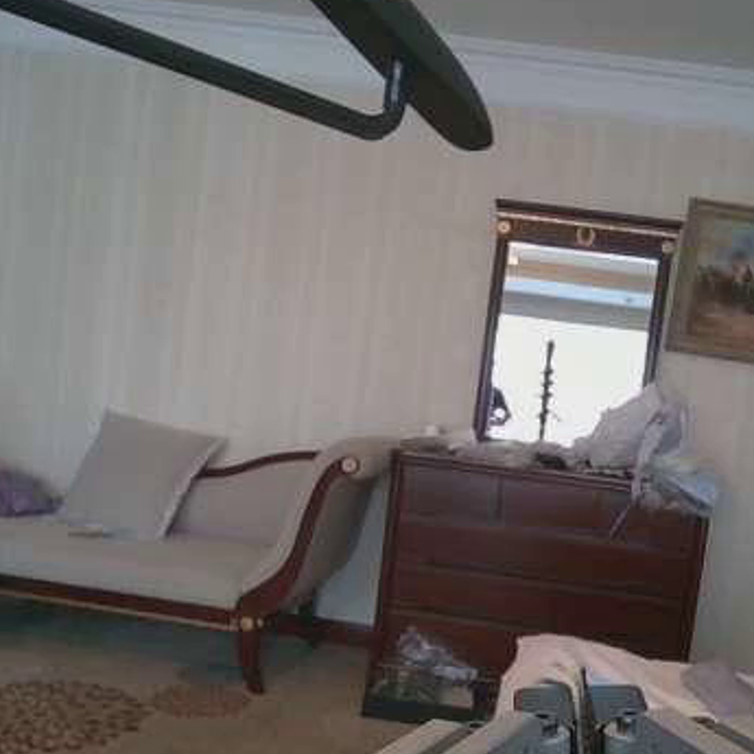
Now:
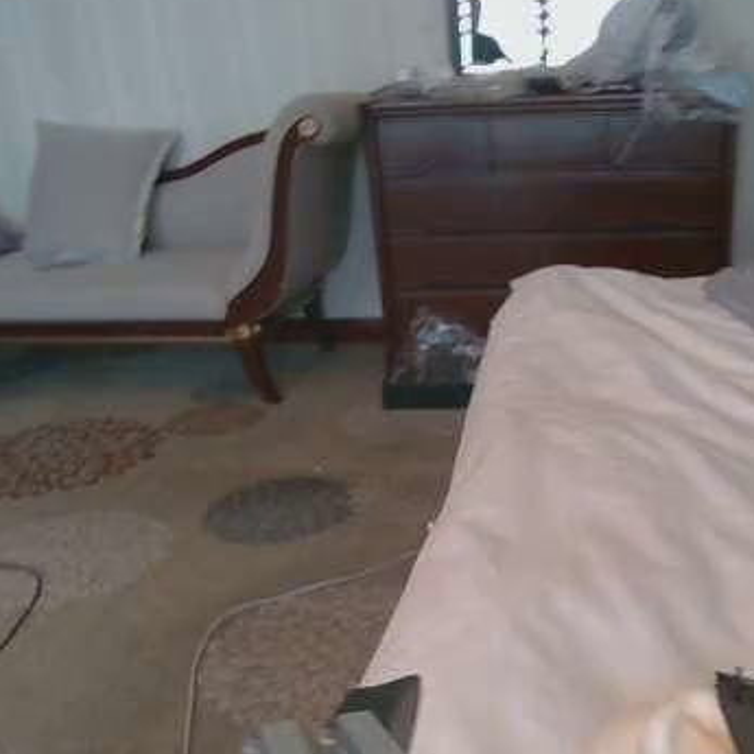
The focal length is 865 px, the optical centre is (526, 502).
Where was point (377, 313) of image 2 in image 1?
[366, 622]
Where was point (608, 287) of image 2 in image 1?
[603, 662]
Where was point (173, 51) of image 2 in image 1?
[241, 377]
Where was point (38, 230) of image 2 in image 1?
[76, 499]
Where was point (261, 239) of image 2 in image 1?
[284, 546]
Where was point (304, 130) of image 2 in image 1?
[346, 466]
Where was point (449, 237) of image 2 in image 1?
[448, 569]
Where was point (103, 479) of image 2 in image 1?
[85, 747]
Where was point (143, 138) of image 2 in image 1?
[194, 439]
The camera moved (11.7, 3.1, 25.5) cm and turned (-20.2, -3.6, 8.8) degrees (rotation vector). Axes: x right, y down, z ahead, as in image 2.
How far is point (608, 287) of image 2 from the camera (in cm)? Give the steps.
Match in image 1: (603, 662)
Lens distortion: small
Without the rotation = (603, 662) rotated by (20.2, 3.6, -8.8) degrees = (659, 337)
Shift in x = 659 − 608 = 51 px
Pixels from centre = 659 − 526 = 133 px
Depth = (focal length × move right − pixels from centre × move ahead) ÷ shift = (865 × 11.7 − 133 × 25.5) ÷ 51 = (10120.5 − 3391.5) ÷ 51 = 6729 ÷ 51 = 131.9 cm
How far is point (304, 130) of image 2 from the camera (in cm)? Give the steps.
Match in image 1: (346, 466)
Lens distortion: small
Without the rotation = (346, 466) rotated by (20.2, 3.6, -8.8) degrees = (363, 173)
Shift in x = 363 − 304 = 59 px
Pixels from centre = 363 − 526 = -163 px
Depth = (focal length × move right − pixels from centre × move ahead) ÷ shift = (865 × 11.7 − (-163) × 25.5) ÷ 59 = (10120.5 − (-4156.5)) ÷ 59 = 14277 ÷ 59 = 242.0 cm
